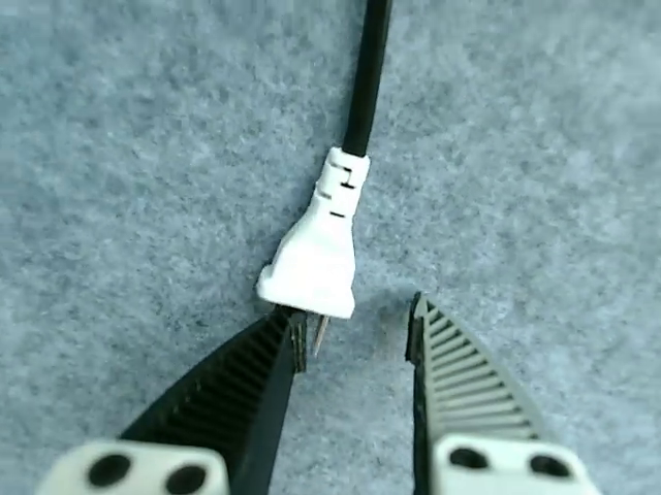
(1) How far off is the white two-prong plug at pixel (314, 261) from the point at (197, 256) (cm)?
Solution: 3.1
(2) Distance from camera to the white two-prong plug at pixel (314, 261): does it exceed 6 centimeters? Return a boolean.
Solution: true
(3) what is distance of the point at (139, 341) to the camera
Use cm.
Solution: 13.2
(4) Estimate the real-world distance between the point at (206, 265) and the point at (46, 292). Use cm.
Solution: 4.4
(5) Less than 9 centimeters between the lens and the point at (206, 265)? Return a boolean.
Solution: false
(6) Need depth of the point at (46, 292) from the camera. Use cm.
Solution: 12.5
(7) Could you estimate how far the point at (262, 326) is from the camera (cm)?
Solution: 11.3
